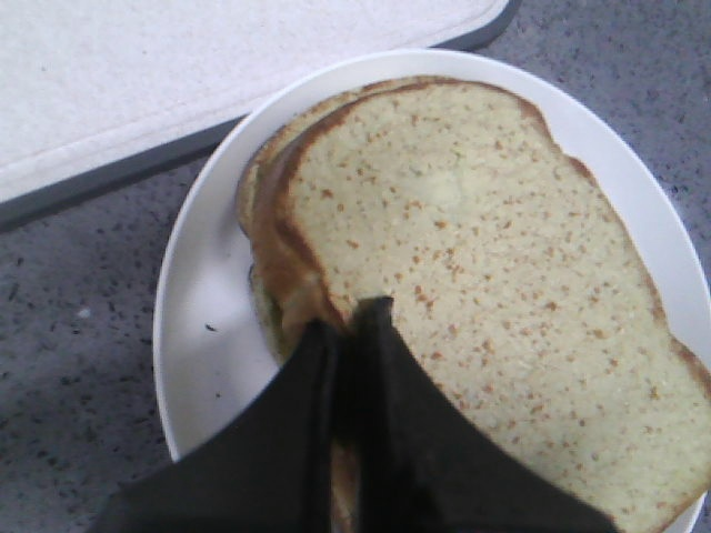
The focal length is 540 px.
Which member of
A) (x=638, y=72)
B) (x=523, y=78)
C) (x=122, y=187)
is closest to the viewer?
(x=122, y=187)

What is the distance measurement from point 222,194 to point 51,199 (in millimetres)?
48

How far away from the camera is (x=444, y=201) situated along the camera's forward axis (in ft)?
0.480

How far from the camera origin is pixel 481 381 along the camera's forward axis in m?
0.136

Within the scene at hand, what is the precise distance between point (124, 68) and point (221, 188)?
2.01 inches

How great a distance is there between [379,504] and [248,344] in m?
0.087

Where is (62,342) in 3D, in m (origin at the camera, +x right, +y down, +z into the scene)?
(-0.081, 0.028, 0.151)

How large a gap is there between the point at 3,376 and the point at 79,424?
2.3 cm

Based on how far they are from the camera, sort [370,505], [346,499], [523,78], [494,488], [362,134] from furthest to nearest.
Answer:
[523,78], [362,134], [346,499], [370,505], [494,488]

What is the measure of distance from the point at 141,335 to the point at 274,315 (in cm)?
3.9

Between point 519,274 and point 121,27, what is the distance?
14.2cm

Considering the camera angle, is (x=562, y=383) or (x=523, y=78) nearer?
(x=562, y=383)

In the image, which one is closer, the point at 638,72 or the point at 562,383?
the point at 562,383

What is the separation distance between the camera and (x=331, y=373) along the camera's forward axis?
102 millimetres

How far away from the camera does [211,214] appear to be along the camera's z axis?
0.157 meters

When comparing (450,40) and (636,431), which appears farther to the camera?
(450,40)

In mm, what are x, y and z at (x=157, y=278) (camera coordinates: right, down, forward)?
(-59, 11, 162)

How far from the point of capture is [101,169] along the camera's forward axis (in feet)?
0.522

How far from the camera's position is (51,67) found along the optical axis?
16.2 centimetres

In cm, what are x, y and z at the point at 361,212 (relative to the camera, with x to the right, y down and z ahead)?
(0.1, -0.7, 13.6)

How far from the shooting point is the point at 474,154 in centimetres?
15.4

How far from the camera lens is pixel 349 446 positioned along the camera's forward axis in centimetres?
11.0

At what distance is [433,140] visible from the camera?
0.151 meters
